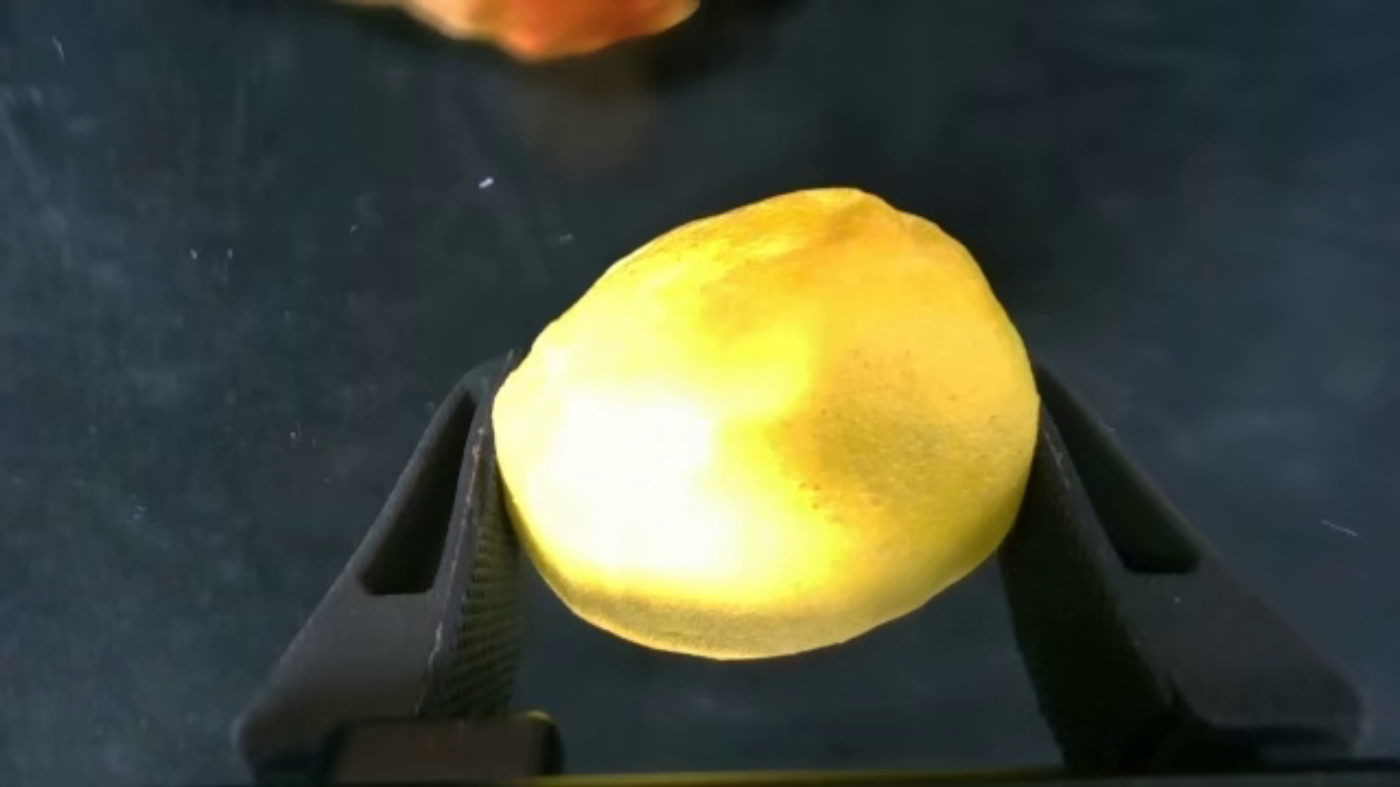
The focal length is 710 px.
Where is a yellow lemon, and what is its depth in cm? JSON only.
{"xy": [766, 414], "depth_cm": 7.7}
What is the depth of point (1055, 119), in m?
0.124
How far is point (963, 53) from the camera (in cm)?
11.8
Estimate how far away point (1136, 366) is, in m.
0.145
